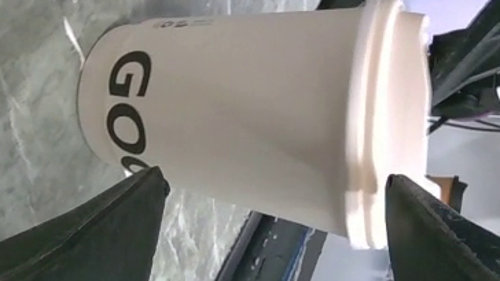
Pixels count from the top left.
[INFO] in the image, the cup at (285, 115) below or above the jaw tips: above
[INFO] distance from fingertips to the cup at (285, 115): 0.024 m
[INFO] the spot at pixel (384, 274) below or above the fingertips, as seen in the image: below
